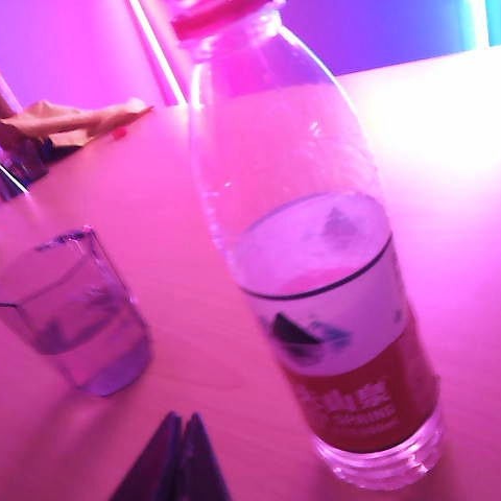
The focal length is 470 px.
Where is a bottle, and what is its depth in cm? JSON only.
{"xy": [285, 176], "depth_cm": 14.5}
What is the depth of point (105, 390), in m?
0.346
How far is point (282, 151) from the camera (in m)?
0.143
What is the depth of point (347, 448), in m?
0.206
